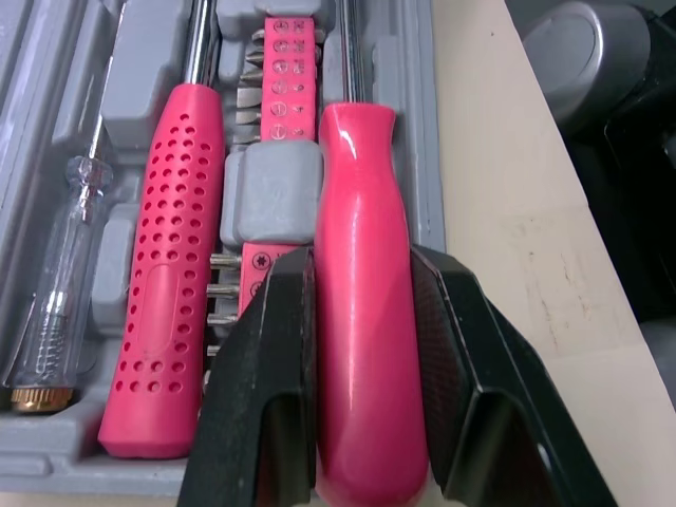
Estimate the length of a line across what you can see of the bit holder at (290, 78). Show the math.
Actual size ≈ 1.6 cm
Edges: (262, 77), (316, 79)
Size in pixels = √((316 - 262)² + (79 - 77)²) = 54 px
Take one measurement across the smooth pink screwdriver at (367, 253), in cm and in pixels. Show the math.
Actual size ≈ 2.0 cm
Edges: (314, 254), (409, 253)
Size in pixels = √((409 - 314)² + (254 - 253)²) = 95 px
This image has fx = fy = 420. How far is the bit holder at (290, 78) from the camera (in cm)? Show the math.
Distance from the camera = focal length · actual size / size in pixels = 420 · 1.6 / 54 = 12.4 cm
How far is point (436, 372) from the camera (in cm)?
6.8
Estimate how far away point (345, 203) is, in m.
0.091
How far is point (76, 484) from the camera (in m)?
0.083
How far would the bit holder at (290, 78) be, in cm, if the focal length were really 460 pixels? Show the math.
Distance from the camera = focal length · actual size / size in pixels = 460 · 1.6 / 54 = 13.6 cm
